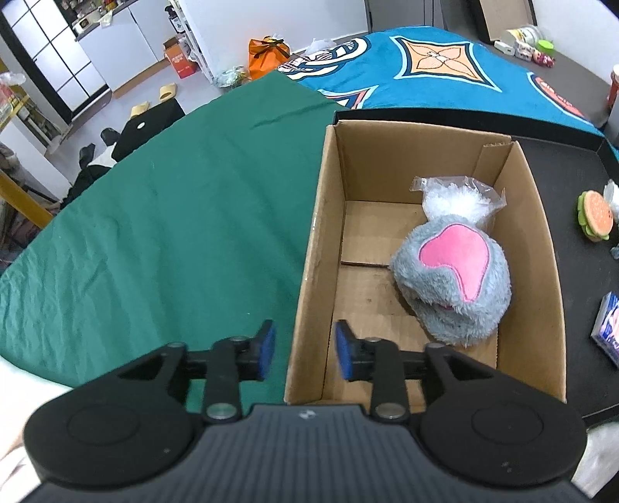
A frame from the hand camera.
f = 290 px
**Which is at less depth: the gray plush located at x=453, y=279 or the spot at pixel x=244, y=128?
Options: the gray plush located at x=453, y=279 | the spot at pixel x=244, y=128**
the gray plush located at x=453, y=279

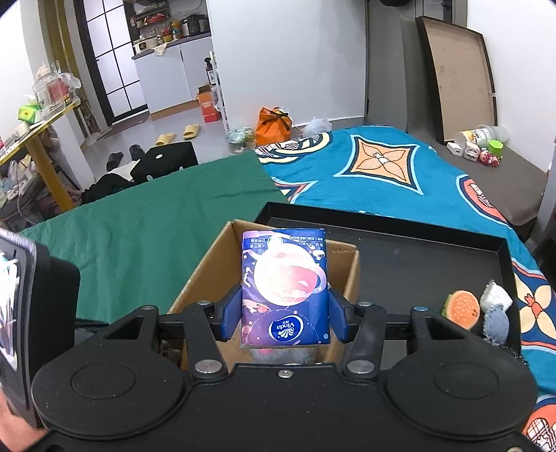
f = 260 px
**Which is at less depth: the spot at pixel x=388, y=61 or the tissue pack located at x=285, y=289?
Options: the spot at pixel x=388, y=61 | the tissue pack located at x=285, y=289**
the tissue pack located at x=285, y=289

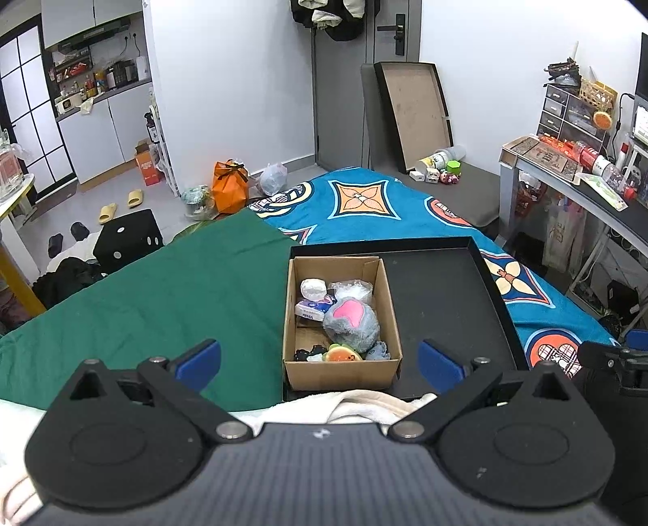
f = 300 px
**Which is at less depth: the crinkled plastic bag located at x=351, y=288 or the green sheet located at x=170, y=295?
Options: the green sheet | the crinkled plastic bag**
the crinkled plastic bag

